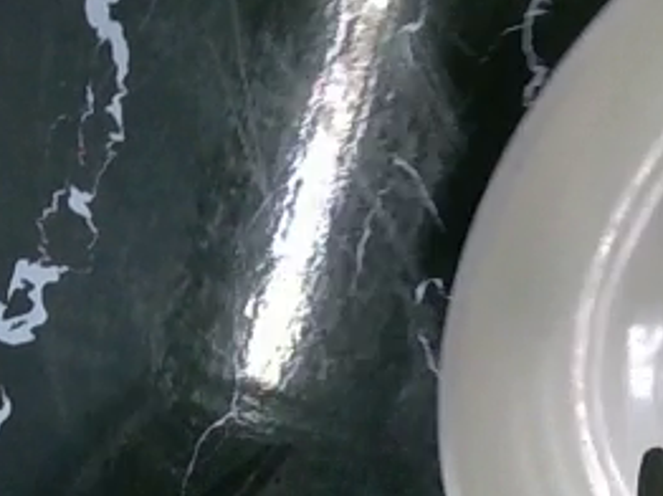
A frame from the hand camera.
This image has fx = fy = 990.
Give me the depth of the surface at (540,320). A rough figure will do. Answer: 16 centimeters
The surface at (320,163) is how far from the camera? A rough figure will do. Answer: 19 centimeters
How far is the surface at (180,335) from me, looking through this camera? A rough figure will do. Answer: 21 centimeters
